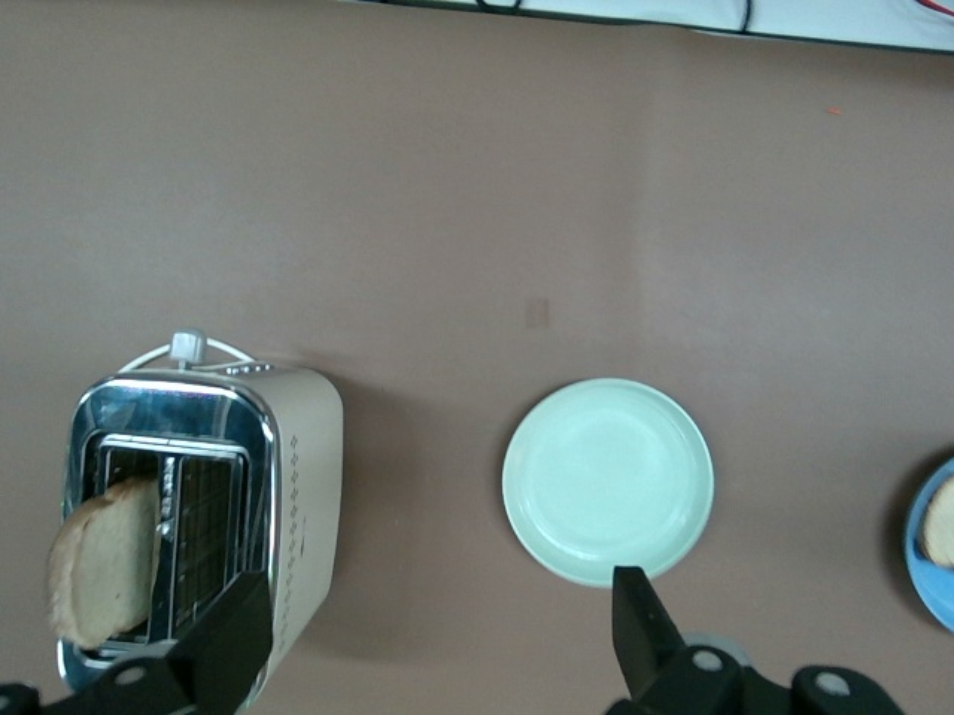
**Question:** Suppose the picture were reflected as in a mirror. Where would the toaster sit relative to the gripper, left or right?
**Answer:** Right.

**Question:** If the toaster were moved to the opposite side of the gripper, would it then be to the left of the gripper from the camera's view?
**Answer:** No.

